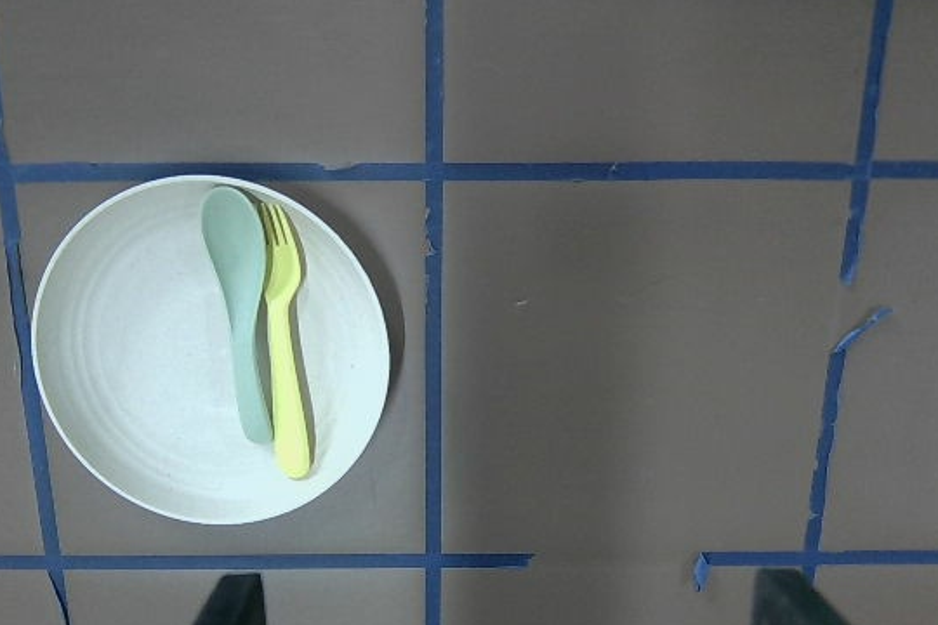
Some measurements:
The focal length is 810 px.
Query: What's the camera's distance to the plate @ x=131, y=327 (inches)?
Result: 18.5 in
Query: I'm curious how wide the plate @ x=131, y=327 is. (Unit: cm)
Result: 19.7 cm
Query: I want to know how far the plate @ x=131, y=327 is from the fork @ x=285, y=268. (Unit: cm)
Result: 10.1 cm
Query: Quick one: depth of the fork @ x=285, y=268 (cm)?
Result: 44.9 cm
